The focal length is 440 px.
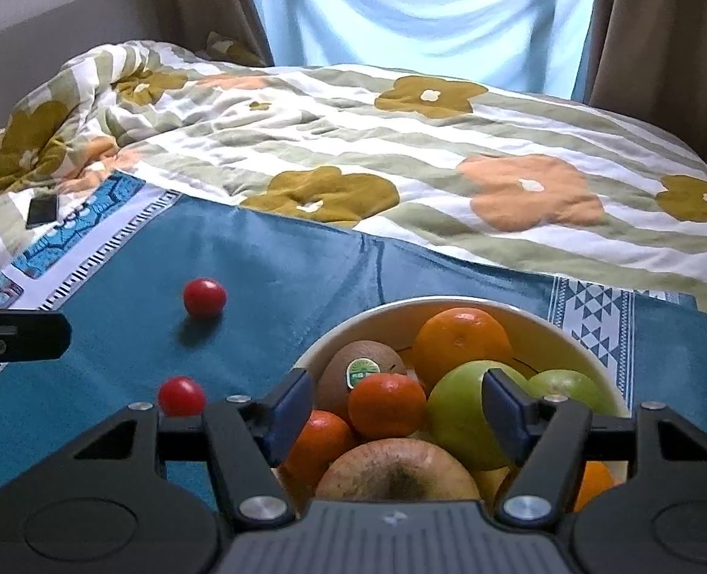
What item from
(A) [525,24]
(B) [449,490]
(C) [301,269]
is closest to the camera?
(B) [449,490]

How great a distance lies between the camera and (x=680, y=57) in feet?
3.077

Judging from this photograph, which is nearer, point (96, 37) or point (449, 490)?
point (449, 490)

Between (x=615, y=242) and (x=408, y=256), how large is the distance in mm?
495

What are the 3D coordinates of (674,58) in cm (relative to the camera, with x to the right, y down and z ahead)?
(93.6, -67.8, 94.9)

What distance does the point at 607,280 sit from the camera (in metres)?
0.606

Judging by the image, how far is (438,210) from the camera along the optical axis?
2.453 feet

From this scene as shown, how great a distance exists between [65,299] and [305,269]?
0.764 ft

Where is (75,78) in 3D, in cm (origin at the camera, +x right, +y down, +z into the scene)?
(-73.8, -52.8, 91.4)

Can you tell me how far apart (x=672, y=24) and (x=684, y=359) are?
121.4cm

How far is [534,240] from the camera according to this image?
695mm

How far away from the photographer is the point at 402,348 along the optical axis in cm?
29.4

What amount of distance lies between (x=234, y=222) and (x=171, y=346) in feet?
0.515

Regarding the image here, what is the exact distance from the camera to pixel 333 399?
0.236 m

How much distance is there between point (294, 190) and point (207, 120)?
46.2cm

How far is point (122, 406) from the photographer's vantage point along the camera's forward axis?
0.278 meters

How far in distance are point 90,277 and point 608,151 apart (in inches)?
40.06

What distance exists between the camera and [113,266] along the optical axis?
1.283 ft

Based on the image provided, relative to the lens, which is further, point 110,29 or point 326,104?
point 110,29

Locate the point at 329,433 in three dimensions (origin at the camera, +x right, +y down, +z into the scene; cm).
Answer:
(-1.2, 7.0, 20.9)

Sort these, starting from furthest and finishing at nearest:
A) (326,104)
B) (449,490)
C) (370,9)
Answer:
(370,9) > (326,104) > (449,490)

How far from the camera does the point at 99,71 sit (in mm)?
983

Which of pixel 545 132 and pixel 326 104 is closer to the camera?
pixel 545 132
